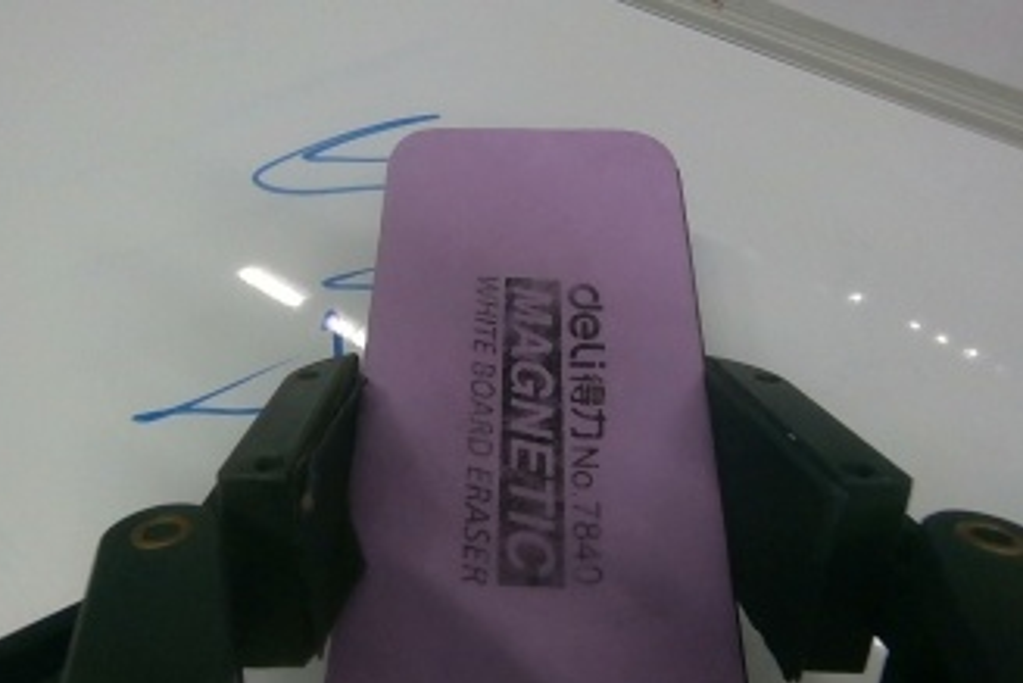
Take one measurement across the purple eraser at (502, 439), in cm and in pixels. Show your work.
Actual size: about 4.3 cm
Edge pixels: (360, 439), (709, 439)
Size in the image = 709 - 360 = 349 px
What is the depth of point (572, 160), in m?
0.101
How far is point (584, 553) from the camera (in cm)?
7.7
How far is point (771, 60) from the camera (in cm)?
16.9
